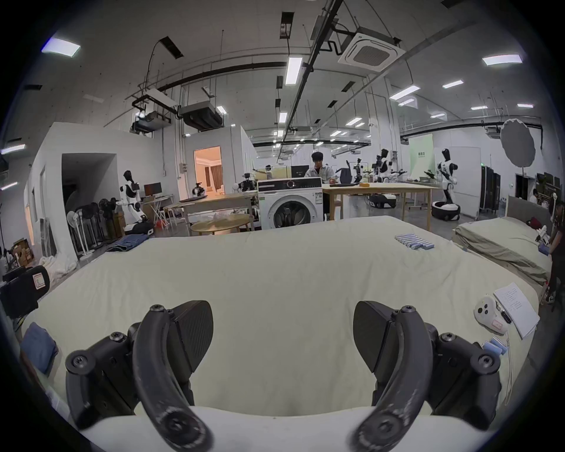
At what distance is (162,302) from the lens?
383 mm

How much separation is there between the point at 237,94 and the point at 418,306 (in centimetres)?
890.7

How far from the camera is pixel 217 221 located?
6.456ft

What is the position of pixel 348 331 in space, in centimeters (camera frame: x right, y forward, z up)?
(13.8, 28.9, -22.2)

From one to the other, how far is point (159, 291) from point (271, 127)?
9165mm

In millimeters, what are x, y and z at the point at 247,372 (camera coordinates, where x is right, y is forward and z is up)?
(-63, 219, -261)

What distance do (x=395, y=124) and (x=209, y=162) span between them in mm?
7937

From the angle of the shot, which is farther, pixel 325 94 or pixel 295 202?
pixel 325 94

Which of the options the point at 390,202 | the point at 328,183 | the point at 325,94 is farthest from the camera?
the point at 325,94

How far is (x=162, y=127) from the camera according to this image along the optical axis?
14.490ft

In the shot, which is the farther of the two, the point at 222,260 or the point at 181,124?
the point at 181,124

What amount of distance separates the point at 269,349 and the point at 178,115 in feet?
22.375

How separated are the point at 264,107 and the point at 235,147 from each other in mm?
3533

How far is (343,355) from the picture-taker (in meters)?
0.238

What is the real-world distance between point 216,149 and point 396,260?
6949mm

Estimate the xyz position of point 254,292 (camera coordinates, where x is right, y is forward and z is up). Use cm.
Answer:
(-7.8, 44.6, -18.9)

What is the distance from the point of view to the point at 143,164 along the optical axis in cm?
409.5

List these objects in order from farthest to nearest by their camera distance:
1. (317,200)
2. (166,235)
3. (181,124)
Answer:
(181,124), (166,235), (317,200)

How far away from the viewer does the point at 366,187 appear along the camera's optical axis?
1.521 metres

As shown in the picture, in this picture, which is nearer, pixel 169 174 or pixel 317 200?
pixel 317 200

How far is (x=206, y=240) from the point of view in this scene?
901 millimetres

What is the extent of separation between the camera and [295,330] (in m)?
0.311

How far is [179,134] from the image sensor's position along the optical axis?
500.0 centimetres
